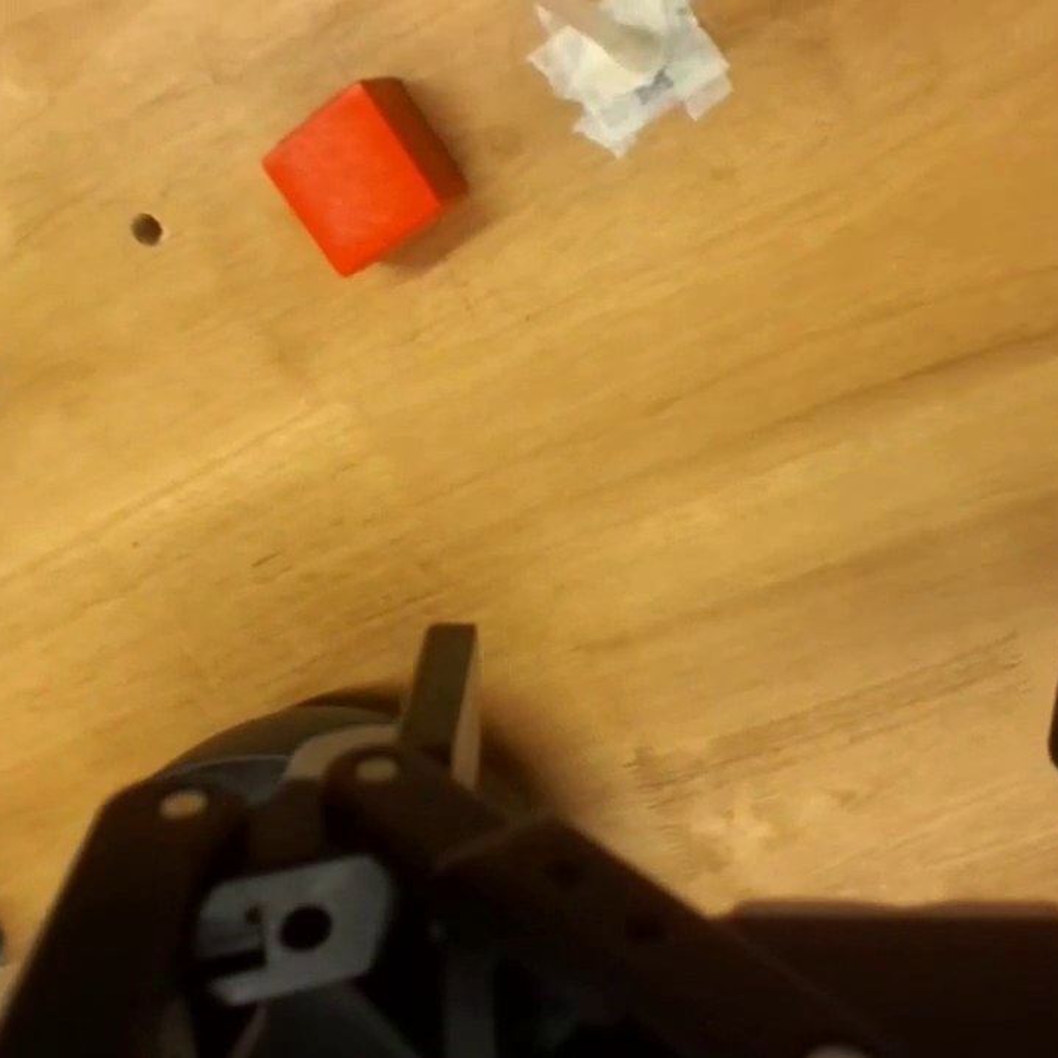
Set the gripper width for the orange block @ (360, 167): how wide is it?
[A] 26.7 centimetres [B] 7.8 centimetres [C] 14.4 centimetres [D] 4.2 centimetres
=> D
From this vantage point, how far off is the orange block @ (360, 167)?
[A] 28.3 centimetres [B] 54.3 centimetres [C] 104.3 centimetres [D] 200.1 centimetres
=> A
